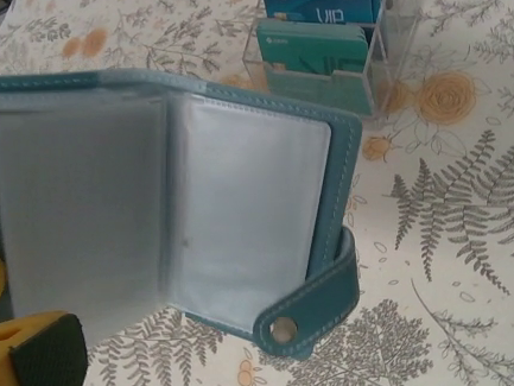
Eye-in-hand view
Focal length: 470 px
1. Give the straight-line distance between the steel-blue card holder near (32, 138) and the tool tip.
about 10.8 cm
